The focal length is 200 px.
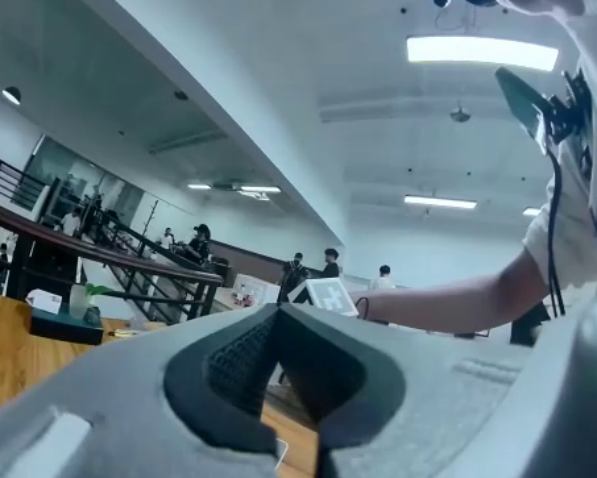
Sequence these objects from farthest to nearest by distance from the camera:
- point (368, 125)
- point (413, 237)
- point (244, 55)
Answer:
point (413, 237) > point (368, 125) > point (244, 55)

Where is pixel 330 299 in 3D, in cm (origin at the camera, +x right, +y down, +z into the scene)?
(4.5, 8.6, 28.1)

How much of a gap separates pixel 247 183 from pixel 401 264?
14.108ft

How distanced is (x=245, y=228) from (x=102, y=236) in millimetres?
3660

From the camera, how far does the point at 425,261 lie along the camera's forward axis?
426.8 cm

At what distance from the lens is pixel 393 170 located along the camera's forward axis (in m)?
3.675

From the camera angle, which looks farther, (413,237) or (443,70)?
(413,237)

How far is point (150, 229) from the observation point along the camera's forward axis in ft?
13.871

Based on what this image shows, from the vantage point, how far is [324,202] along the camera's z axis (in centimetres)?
344.1

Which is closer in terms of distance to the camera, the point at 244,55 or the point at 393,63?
the point at 244,55

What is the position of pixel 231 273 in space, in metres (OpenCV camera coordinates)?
(-1.839, 0.979, 5.333)

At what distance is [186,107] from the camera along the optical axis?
278.0 centimetres

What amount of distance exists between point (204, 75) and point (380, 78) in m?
2.181

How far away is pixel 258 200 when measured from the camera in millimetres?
5708

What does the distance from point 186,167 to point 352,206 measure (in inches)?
189.00

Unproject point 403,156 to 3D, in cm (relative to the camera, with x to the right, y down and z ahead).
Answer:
(194.0, -144.7, 320.2)

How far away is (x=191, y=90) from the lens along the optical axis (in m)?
1.078

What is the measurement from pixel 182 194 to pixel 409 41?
5.880m

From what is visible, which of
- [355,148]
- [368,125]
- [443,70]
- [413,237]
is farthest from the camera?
[413,237]

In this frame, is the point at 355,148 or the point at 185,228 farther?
the point at 185,228

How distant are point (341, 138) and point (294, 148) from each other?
4.346ft

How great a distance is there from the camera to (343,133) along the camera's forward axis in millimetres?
3027

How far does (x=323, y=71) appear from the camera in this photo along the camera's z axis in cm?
205.6
